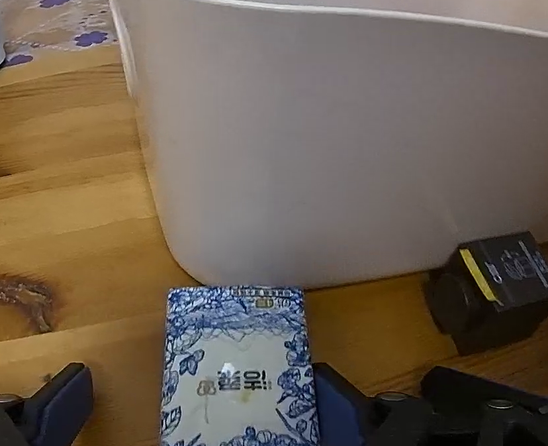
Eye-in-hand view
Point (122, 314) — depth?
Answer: 0.175 metres
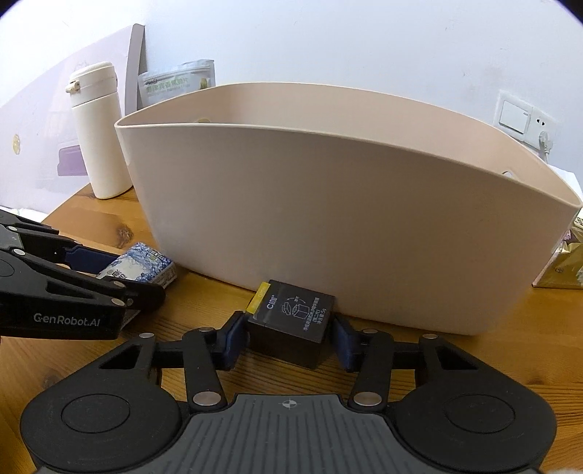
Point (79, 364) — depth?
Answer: 0.134 metres
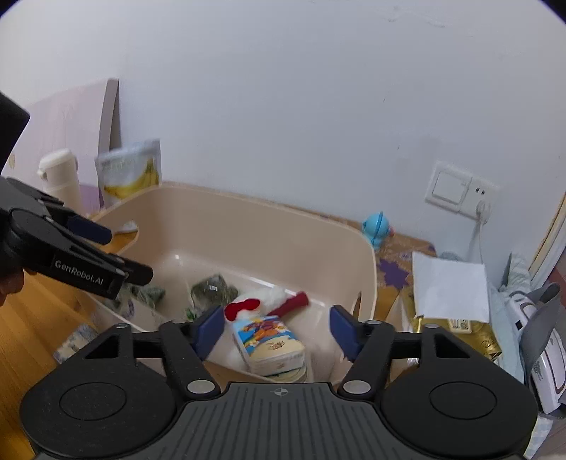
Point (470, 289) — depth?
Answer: 0.270 metres
